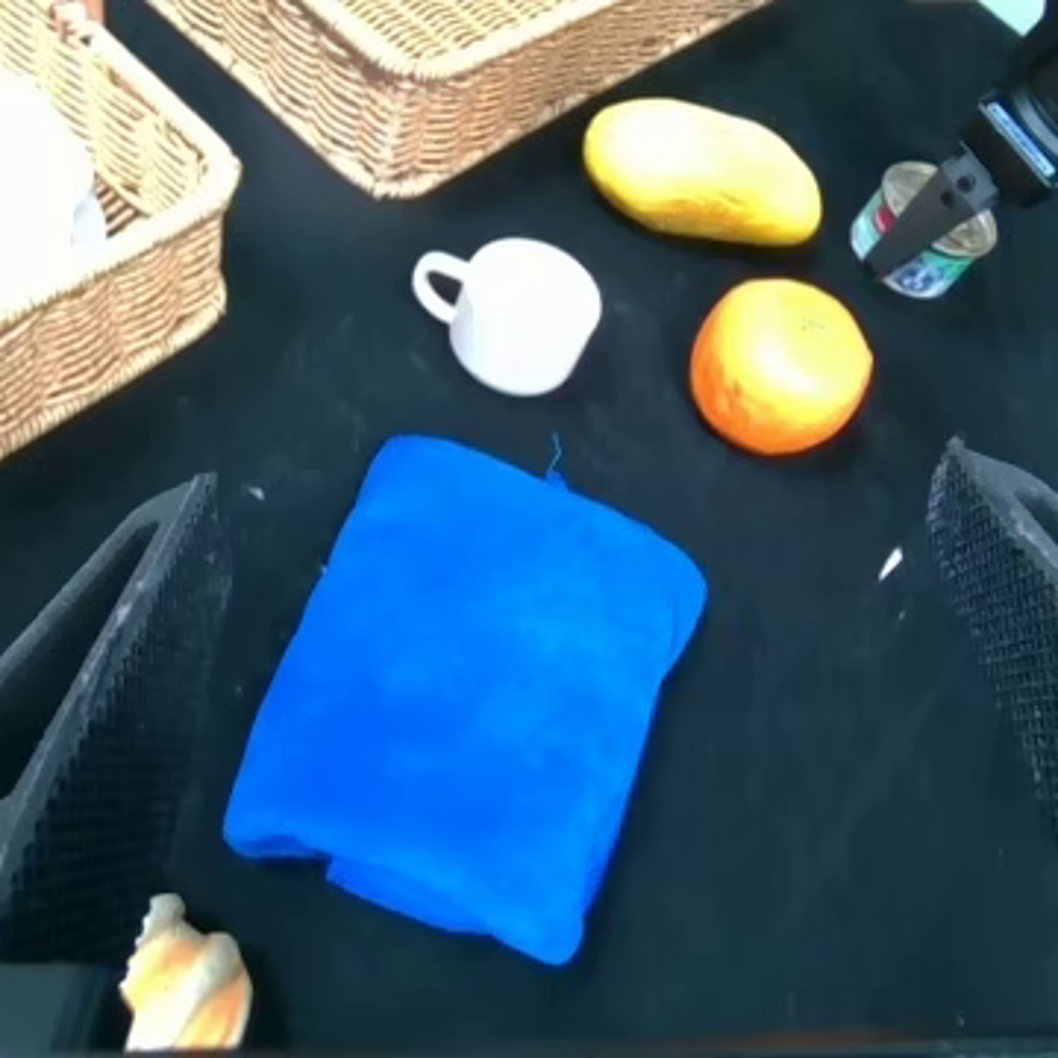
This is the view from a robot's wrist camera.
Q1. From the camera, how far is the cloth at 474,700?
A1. It's about 28.8 cm away.

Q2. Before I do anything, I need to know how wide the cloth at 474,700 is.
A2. I'd estimate 11.4 cm.

